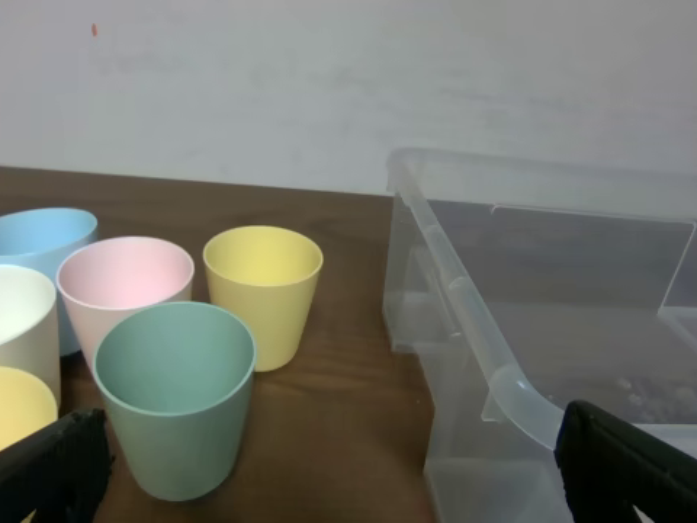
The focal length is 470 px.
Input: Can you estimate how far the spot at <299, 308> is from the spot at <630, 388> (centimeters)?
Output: Around 25.9 centimeters.
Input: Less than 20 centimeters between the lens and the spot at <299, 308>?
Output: No.
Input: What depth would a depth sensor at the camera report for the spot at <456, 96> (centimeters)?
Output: Around 57.0 centimeters.
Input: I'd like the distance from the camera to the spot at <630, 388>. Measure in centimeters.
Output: Around 36.4 centimeters.
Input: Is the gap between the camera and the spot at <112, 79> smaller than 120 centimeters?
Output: Yes.
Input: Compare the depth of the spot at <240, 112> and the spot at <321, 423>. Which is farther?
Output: The spot at <240, 112>.
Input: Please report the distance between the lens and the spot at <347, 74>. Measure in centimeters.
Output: Around 55.0 centimeters.
